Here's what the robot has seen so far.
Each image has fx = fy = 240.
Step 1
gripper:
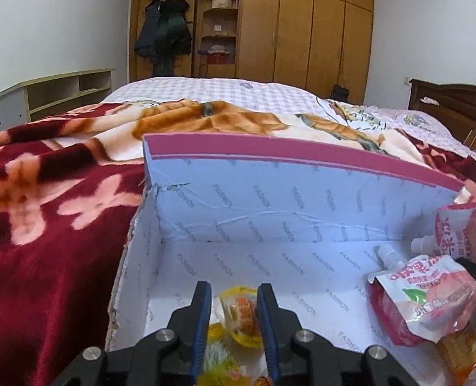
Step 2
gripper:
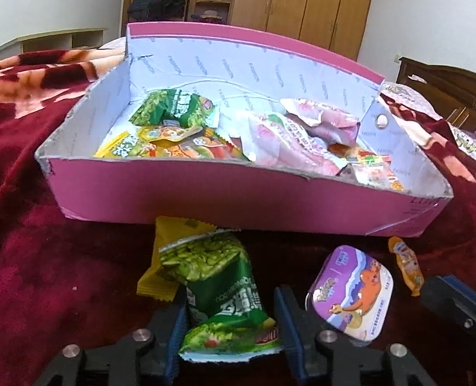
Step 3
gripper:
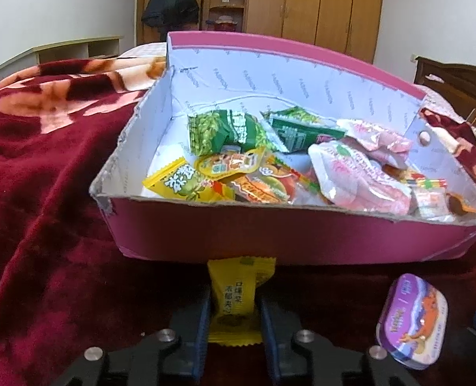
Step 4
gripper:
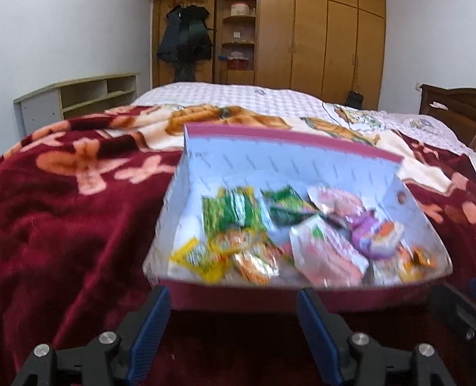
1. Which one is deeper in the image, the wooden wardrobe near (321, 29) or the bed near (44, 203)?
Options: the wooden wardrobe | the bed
the wooden wardrobe
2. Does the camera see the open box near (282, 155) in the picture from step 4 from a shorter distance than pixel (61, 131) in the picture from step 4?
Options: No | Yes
Yes
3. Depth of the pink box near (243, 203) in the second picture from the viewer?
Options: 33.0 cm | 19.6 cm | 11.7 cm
11.7 cm
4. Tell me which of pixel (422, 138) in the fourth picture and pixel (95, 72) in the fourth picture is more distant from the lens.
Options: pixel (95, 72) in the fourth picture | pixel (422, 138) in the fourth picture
pixel (95, 72) in the fourth picture
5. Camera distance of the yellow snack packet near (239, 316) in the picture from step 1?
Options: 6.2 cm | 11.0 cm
11.0 cm
